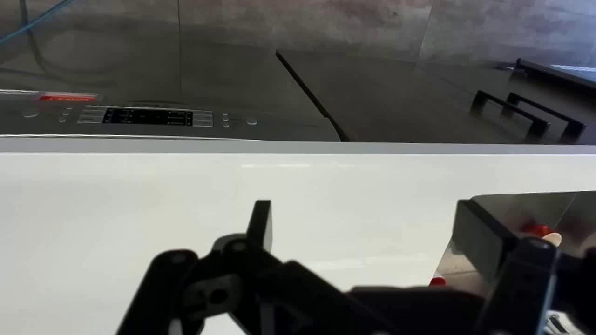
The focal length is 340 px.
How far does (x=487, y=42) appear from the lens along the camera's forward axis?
1443 millimetres

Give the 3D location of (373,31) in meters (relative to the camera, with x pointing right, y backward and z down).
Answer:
(0.279, -1.302, -0.526)

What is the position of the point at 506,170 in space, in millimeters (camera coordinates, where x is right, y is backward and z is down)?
(358, -592, 2)

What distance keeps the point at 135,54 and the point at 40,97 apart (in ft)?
1.190

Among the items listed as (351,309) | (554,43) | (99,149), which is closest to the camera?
(351,309)

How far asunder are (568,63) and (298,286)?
2033 millimetres

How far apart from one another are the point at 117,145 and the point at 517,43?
164.6 centimetres

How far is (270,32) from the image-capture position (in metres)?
1.206

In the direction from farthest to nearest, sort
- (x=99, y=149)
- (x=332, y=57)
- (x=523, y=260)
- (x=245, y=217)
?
1. (x=332, y=57)
2. (x=245, y=217)
3. (x=99, y=149)
4. (x=523, y=260)

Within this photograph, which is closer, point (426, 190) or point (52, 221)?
point (52, 221)

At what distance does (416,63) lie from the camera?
1.316 metres

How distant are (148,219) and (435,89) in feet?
2.692

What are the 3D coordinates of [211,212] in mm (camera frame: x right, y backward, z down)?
(-130, -500, 62)

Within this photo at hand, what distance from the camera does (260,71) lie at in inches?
33.28

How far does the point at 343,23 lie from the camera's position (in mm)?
1256

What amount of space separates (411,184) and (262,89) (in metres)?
0.359

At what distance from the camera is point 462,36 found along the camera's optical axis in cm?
140.5

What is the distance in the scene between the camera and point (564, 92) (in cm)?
120.3

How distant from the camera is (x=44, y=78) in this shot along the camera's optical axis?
0.589 meters

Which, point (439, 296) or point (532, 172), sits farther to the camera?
point (532, 172)

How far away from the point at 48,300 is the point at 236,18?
966mm

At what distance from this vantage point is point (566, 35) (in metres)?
1.511

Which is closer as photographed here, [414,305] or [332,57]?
[414,305]
